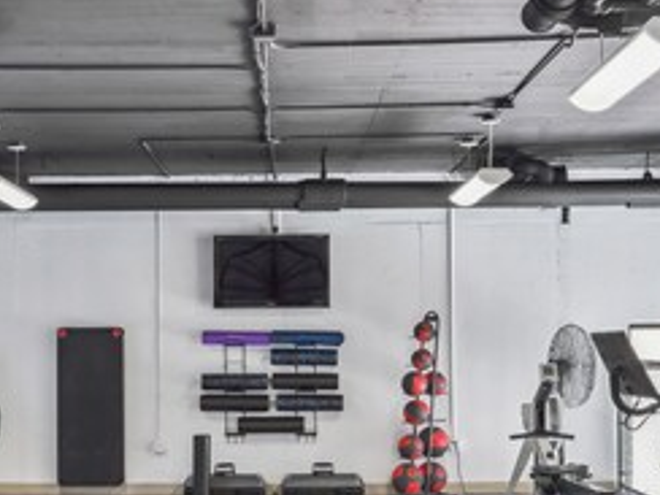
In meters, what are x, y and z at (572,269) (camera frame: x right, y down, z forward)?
(2.44, 0.24, 13.03)

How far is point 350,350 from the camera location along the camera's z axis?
12714 millimetres

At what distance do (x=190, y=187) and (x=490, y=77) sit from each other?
3.95 meters

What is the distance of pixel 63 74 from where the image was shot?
26.3 ft

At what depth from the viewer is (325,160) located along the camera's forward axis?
1172 cm

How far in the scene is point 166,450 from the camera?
12.4 metres

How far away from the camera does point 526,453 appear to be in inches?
434

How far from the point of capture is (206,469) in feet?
38.0

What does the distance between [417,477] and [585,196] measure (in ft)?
10.1

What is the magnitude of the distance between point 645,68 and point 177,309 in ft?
26.0

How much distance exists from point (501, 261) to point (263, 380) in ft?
8.93

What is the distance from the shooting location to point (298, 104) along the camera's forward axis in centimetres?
920

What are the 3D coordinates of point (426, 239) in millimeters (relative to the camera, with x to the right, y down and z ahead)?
(962, -71, 12908)

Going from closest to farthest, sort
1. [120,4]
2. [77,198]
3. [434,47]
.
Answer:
[120,4] → [434,47] → [77,198]

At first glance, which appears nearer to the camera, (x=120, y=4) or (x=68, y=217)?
(x=120, y=4)

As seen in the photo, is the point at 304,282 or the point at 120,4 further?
the point at 304,282

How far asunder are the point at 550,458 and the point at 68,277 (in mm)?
5131

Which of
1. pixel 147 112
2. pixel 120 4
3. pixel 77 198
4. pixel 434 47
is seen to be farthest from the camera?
pixel 77 198

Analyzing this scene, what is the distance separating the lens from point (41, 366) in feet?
40.9

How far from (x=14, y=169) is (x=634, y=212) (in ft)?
20.6

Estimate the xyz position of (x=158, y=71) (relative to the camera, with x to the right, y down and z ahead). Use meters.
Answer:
(-1.12, -1.13, 7.97)

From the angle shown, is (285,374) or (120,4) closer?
(120,4)

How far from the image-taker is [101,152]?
36.1ft
